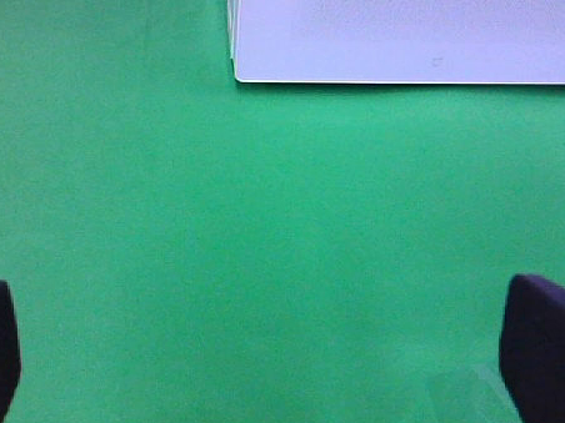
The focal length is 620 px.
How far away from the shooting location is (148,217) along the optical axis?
0.44 meters

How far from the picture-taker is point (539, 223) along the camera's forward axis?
45.2cm

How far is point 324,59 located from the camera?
1.616 feet

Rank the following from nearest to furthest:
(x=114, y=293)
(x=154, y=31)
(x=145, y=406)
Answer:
(x=145, y=406) → (x=114, y=293) → (x=154, y=31)

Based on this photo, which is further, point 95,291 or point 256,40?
point 256,40

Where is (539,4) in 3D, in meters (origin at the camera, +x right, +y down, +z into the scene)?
(0.195, -0.158, 0.469)

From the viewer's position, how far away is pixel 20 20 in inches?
22.49

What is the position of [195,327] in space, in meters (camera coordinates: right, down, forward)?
(-0.054, 0.072, 0.390)

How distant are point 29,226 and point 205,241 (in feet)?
0.41

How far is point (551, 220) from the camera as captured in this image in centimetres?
45.5

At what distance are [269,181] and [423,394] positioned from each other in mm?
182

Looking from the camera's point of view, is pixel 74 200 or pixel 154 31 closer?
pixel 74 200

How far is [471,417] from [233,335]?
0.475 feet

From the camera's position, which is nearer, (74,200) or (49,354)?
(49,354)

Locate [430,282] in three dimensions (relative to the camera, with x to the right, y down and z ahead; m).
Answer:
(0.098, 0.047, 0.418)

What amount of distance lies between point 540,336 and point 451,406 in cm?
27.8

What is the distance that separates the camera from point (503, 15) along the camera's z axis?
47.4 cm

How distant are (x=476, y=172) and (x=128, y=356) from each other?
0.941 feet

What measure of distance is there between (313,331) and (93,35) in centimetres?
35.2

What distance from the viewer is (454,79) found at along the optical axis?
1.714 ft

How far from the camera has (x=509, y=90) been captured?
53.7 centimetres

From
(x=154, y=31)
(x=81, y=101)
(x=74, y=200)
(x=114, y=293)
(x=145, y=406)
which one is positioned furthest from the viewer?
(x=154, y=31)

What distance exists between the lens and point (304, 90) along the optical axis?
0.53 m
